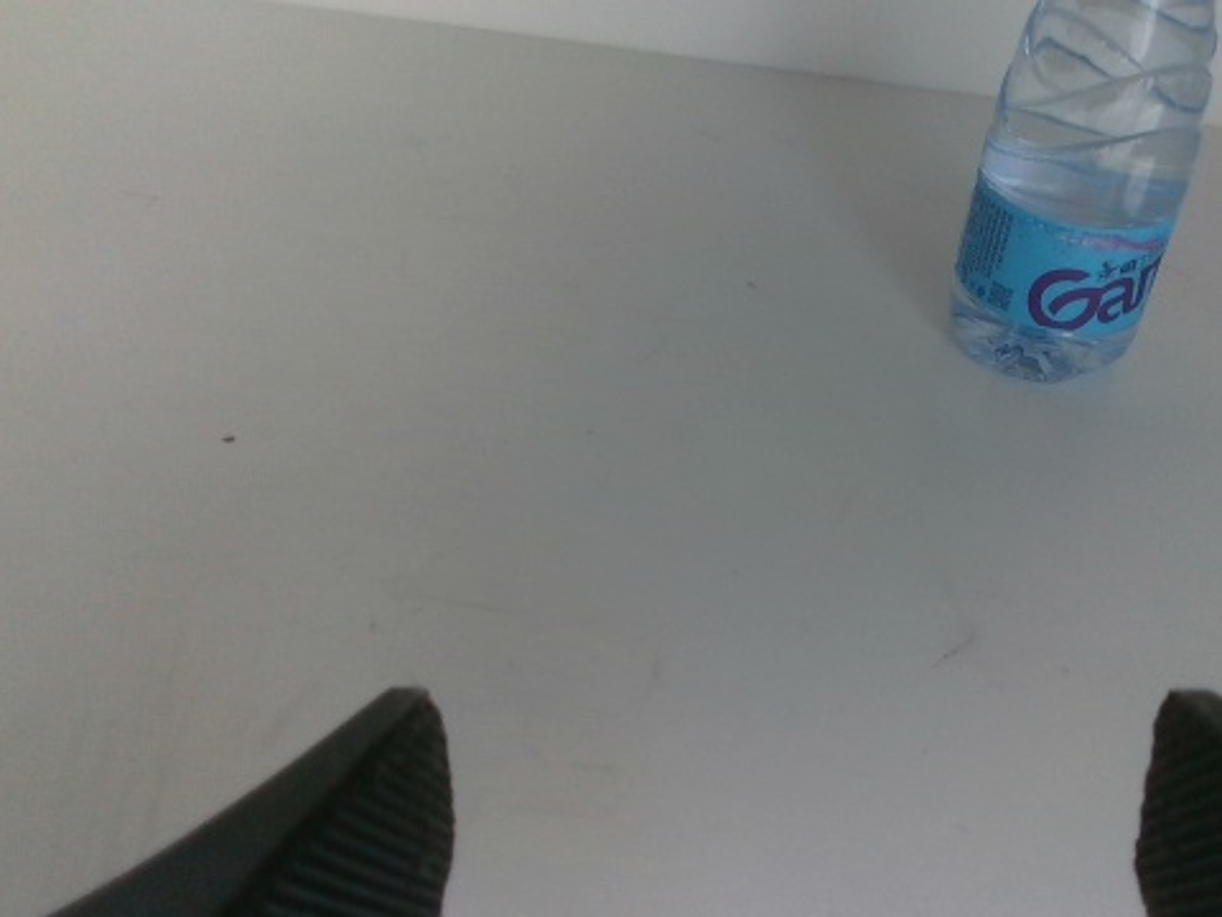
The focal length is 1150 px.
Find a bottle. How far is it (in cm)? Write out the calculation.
Position in the image: (1108, 85)
Edge pixels: (982, 155), (1180, 205)
Size in pixels = sqrt((1180 - 982)**2 + (205 - 155)**2) = 204 px
Real size ~ 6.4 cm
Distance from the camera = focal length * real size / size in pixels = 1150 * 6.4 / 204 = 36.1 cm
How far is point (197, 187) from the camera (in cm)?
44.2
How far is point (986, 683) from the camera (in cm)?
29.7
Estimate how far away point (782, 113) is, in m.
0.557
